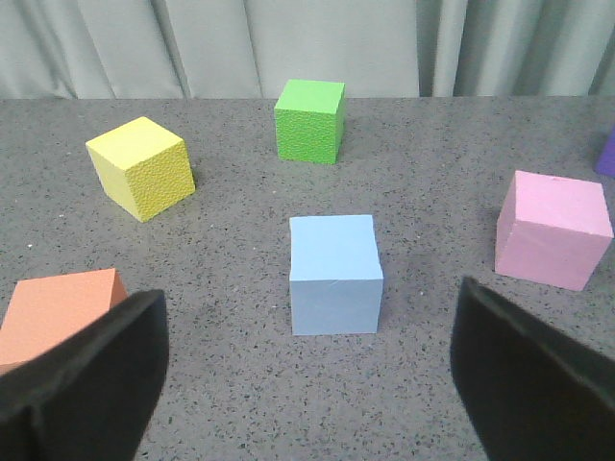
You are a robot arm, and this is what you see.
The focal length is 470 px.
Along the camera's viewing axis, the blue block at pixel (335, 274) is 11.7 inches out.
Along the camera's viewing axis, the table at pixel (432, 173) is 18.4 inches out.
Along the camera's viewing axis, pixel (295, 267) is 11.9 inches out.
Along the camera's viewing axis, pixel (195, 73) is 22.2 inches out.
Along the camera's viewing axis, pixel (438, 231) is 16.1 inches out.
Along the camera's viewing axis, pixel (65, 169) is 19.1 inches out.
